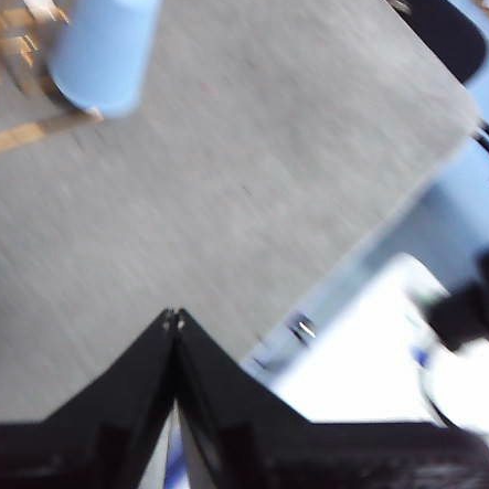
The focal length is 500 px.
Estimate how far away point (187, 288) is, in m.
0.466
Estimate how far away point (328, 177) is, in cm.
61.1
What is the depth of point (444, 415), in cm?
50.6
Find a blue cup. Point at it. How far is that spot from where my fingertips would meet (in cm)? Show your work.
Where the fingertips would meet: at (173, 325), depth ≈ 13.3 cm
Blue cup: at (97, 63), depth ≈ 42.8 cm
Forward = object depth - fingertip depth = 42.8 - 13.3 = 29.5 cm
Right of the fingertips ≈ -6.5 cm
Down from the fingertips ≈ -16.4 cm
Total distance = sqrt(forward^2 + right^2 + down^2) = sqrt(29.5^2 + (-6.5)^2 + (-16.4)^2) = 34.4 cm
